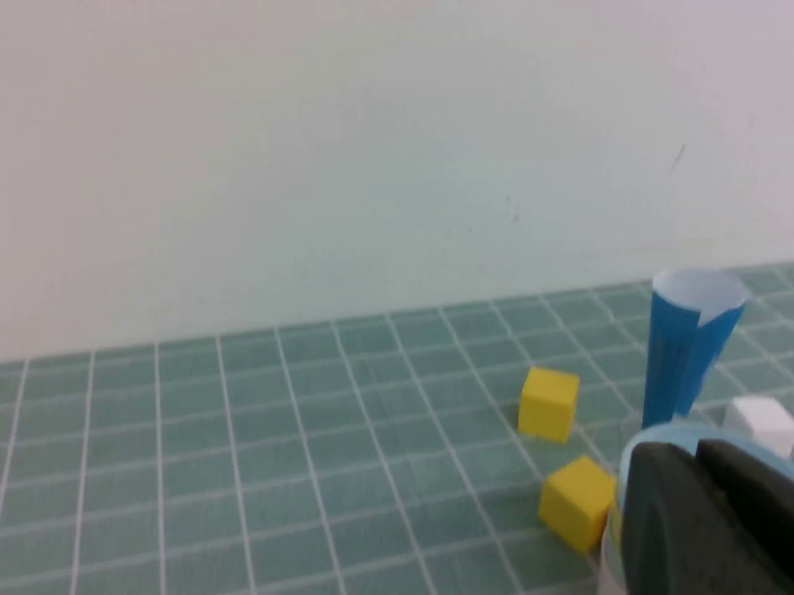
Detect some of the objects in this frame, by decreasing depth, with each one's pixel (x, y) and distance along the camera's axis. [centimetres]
1. yellow block: [547, 408]; 53.5 cm
2. white block: [764, 419]; 52.9 cm
3. blue cup: [695, 312]; 47.0 cm
4. yellow block: [576, 501]; 44.9 cm
5. light blue bowl: [611, 553]; 34.7 cm

